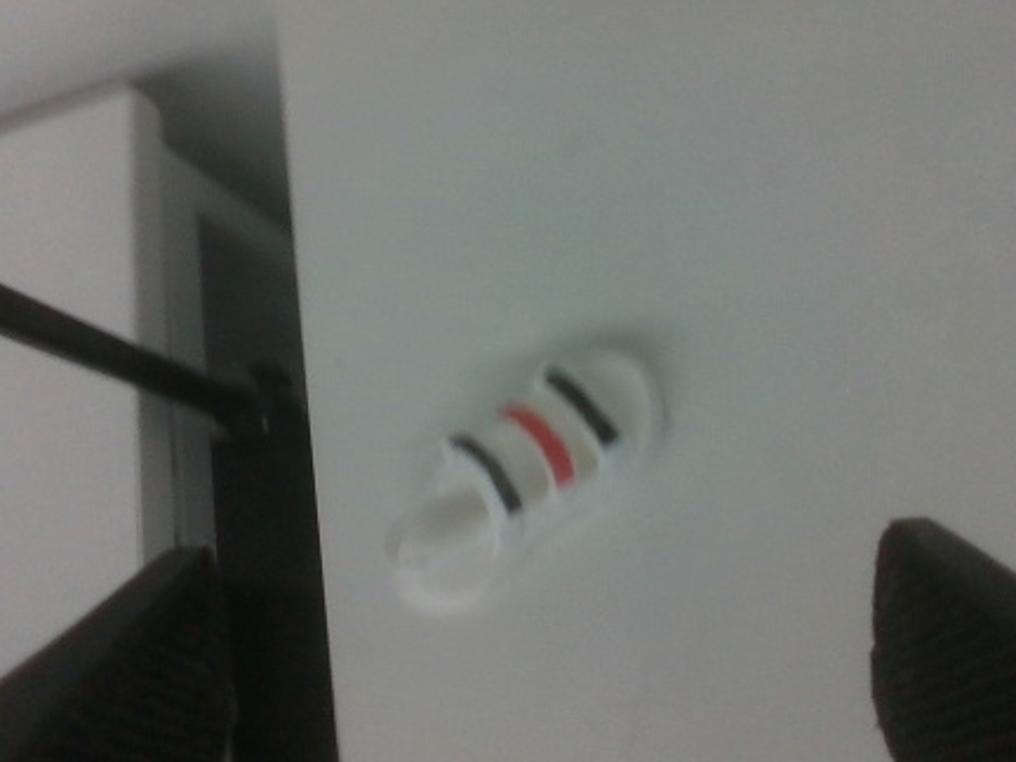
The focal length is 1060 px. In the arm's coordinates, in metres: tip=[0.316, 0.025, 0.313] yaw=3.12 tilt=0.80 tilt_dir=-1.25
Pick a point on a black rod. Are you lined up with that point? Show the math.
Black rod: pixel (8, 304)
Going straight down, the gripper lands at: (829, 685)
Gap right in the picture ≈ -0.264 m
Gap up in the picture ≈ 0.146 m
Picture right, in the arm's axes = (cos(yaw), sin(yaw)) = (cos(3.12), sin(3.12)) = (-1.000, 0.022)
Picture up, in the arm's axes = (-sin(yaw), cos(yaw)) = (-0.022, -1.000)
Move = gap right * picture right + gap up * picture up = -0.264 * (-1.000, 0.022) + 0.146 * (-0.022, -1.000) = (0.261, -0.152) m
Goal = tip + move = (0.316, 0.025) + (0.261, -0.152) = (0.577, -0.127) m
Length of the move = sqrt(0.261^2 + (-0.152)^2) = 0.302 m
Lined up (within 0.02 m)? 0.302 >= 0.02, so no
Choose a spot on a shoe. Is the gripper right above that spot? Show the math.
Shoe: pixel (525, 476)
Going straight down, the gripper lands at: (829, 685)
Gap right in the picture ≈ -0.092 m
Gap up in the picture ≈ 0.076 m
Picture right, in the arm's axes = (cos(yaw), sin(yaw)) = (cos(3.12), sin(3.12)) = (-1.000, 0.022)
Picture up, in the arm's axes = (-sin(yaw), cos(yaw)) = (-0.022, -1.000)
Move = gap right * picture right + gap up * picture up = -0.092 * (-1.000, 0.022) + 0.076 * (-0.022, -1.000) = (0.090, -0.078) m
Goal = tip + move = (0.316, 0.025) + (0.090, -0.078) = (0.406, -0.053) m
Length of the move = sqrt(0.090^2 + (-0.078)^2) = 0.119 m
Lined up (within 0.02 m)? 0.119 >= 0.02, so no
